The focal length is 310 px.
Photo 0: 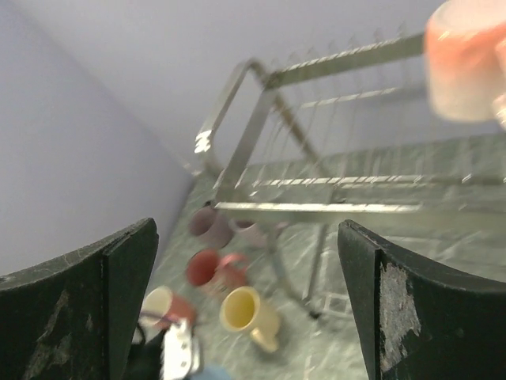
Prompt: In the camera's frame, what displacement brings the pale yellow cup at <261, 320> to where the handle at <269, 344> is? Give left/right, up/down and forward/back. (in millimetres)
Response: 17 millimetres right / 54 millimetres down / 17 millimetres forward

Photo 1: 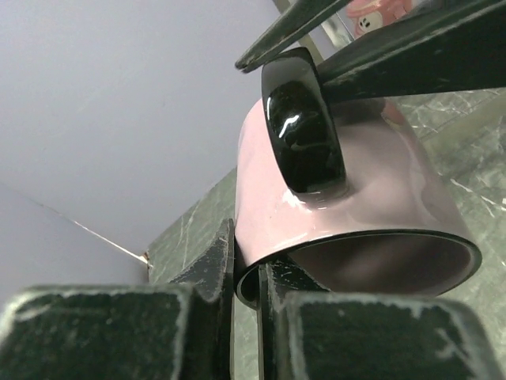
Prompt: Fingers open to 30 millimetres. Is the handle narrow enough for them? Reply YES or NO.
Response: YES

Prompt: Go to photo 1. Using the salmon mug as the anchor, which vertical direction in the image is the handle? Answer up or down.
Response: Up

